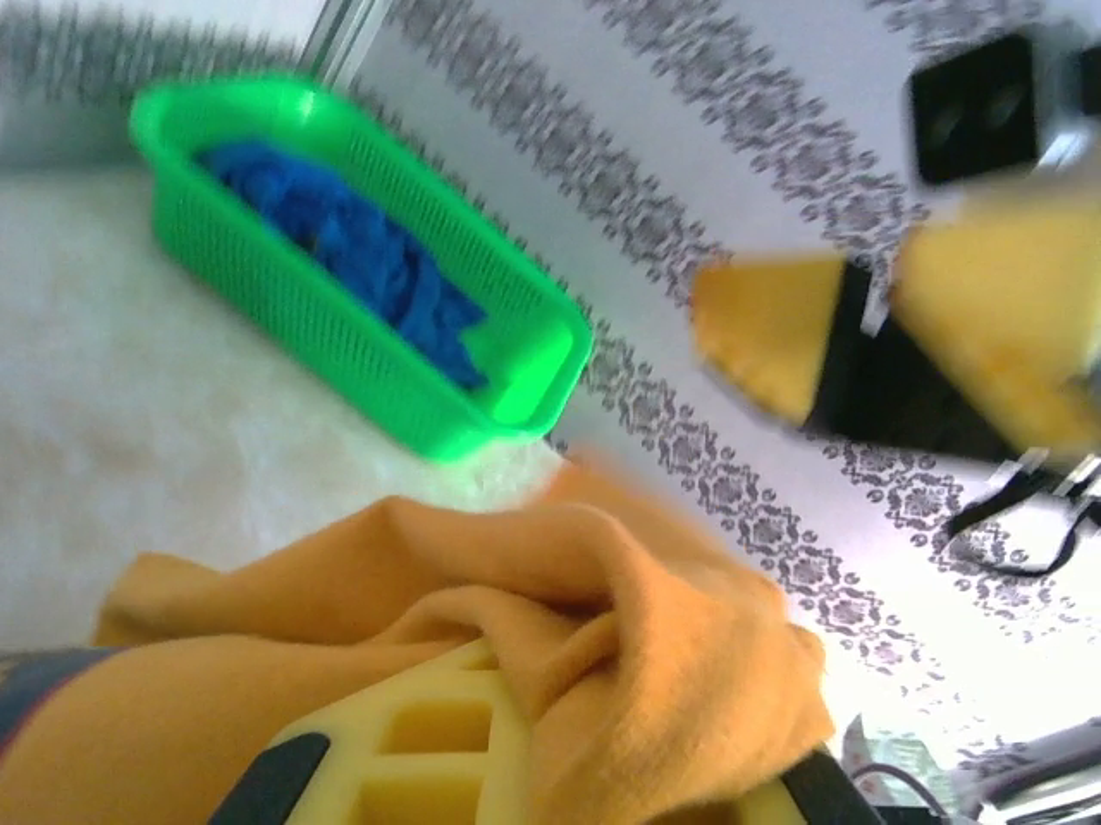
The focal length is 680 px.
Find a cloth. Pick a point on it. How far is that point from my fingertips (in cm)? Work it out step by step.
Where the fingertips would meet: pixel (544, 664), depth: about 9.4 cm
Cloth: pixel (300, 196), depth: about 51.2 cm
Forward = object depth - fingertip depth = 51.2 - 9.4 = 41.8 cm
Right of the fingertips: about -18.2 cm
Down from the fingertips: about -20.3 cm
Distance = sqrt(forward^2 + right^2 + down^2) = sqrt(41.8^2 + (-18.2)^2 + (-20.3)^2) = 49.9 cm
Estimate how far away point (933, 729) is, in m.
0.705
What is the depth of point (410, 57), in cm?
65.8
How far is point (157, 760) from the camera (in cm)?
9.8
